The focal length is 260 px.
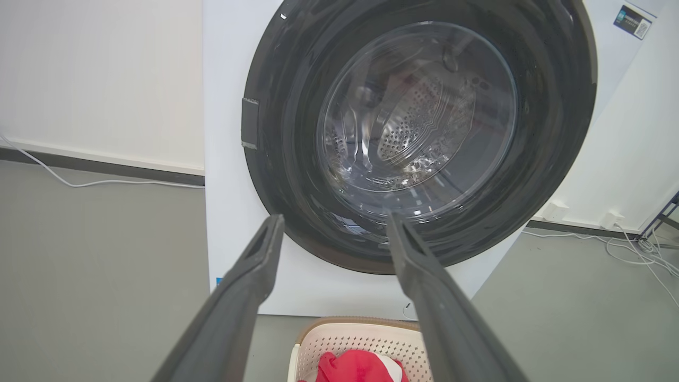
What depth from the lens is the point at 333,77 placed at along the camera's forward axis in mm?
326

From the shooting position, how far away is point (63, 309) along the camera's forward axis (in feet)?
1.676

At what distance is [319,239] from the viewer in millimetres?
423

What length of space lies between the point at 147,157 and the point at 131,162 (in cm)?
7.0

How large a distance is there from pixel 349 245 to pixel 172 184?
0.827 metres

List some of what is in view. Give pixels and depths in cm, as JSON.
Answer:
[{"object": "basket", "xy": [366, 335], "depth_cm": 48.0}]

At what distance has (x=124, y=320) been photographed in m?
0.520

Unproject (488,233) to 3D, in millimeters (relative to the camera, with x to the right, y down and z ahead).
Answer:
(265, 84, 438)

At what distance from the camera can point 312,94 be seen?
32.7 centimetres

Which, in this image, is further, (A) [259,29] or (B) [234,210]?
(B) [234,210]

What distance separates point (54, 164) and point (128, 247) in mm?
629

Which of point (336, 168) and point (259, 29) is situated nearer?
point (259, 29)

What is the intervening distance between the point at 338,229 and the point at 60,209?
911mm

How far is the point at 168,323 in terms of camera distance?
0.530m

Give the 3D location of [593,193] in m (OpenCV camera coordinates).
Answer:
(1.085, 0.036, 1.030)

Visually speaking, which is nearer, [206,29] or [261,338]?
[206,29]

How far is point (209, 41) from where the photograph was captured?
294 mm

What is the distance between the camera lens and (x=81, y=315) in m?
0.508
